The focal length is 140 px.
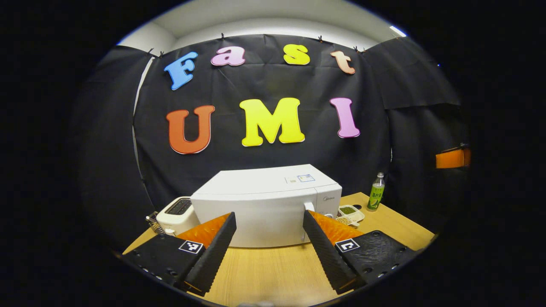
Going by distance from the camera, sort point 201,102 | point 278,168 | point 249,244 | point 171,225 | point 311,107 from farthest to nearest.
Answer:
point 311,107 → point 201,102 → point 278,168 → point 249,244 → point 171,225

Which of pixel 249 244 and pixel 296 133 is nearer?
pixel 249 244

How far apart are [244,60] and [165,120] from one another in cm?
61.2

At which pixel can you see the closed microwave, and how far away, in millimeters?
(266, 204), 289 millimeters

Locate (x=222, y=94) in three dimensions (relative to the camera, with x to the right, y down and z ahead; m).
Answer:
(-0.264, -0.376, 0.638)

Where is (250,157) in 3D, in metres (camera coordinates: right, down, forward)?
(-0.110, 0.009, 0.696)

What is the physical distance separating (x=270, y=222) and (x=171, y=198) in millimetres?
694

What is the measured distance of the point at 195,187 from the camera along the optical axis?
63.7cm

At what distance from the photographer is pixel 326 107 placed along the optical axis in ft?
2.33

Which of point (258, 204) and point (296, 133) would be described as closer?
point (258, 204)

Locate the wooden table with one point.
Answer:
(273, 268)

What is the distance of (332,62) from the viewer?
0.68m

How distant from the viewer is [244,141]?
2.244 feet

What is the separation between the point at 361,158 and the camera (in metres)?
0.72

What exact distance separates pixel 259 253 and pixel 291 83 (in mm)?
905

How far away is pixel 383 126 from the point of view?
66.4cm

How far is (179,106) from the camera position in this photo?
59.0cm

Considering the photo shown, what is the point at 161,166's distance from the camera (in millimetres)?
580

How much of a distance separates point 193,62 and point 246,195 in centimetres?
93.0
